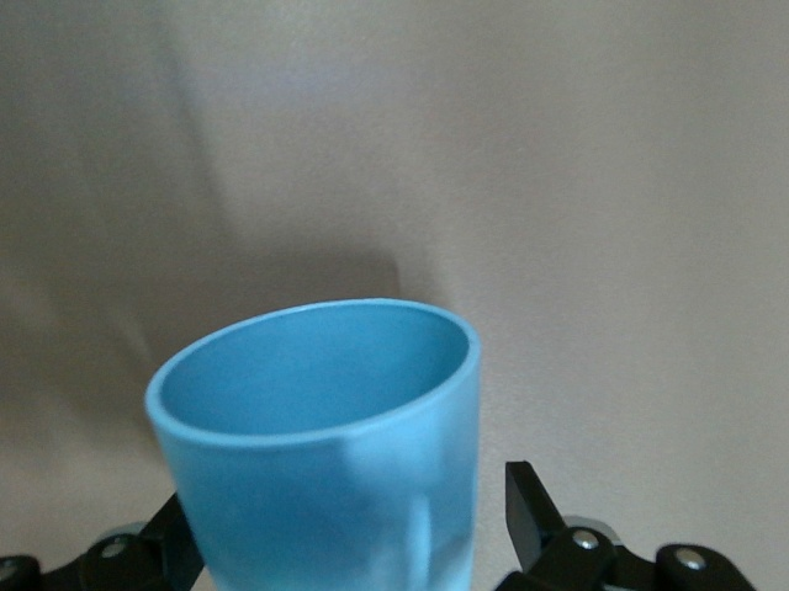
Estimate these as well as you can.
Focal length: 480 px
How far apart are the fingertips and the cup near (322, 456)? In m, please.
About 0.078 m
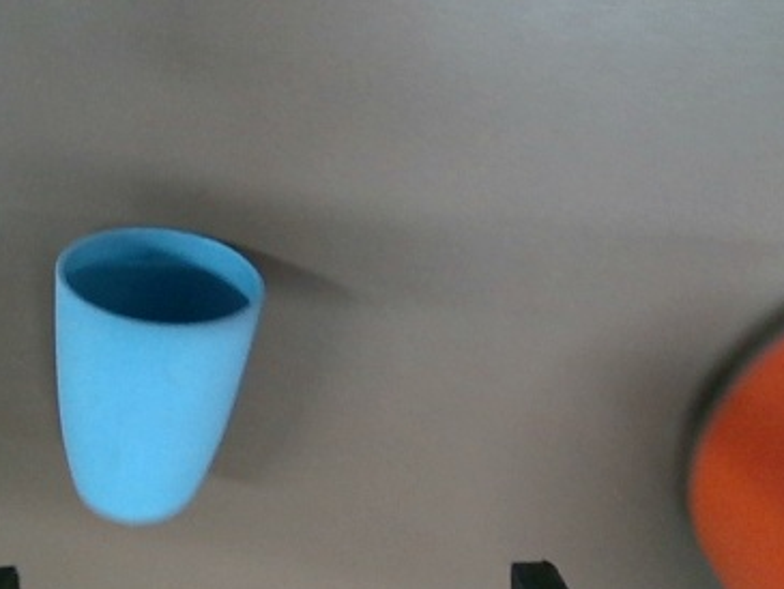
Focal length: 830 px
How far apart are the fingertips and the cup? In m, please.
About 0.145 m
